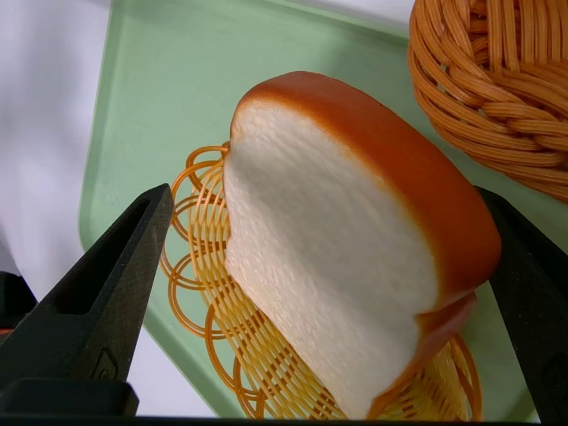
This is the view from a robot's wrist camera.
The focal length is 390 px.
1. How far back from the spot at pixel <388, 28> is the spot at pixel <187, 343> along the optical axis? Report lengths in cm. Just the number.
12.3
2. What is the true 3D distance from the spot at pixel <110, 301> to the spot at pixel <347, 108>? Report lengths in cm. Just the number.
7.3
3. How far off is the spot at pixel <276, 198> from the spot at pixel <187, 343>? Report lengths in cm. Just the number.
21.7
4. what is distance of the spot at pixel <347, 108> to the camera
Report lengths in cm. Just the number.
10.2
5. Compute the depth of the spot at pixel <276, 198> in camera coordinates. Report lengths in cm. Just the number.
13.4
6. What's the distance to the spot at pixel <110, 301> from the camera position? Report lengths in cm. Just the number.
7.7
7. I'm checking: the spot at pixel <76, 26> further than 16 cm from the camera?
yes
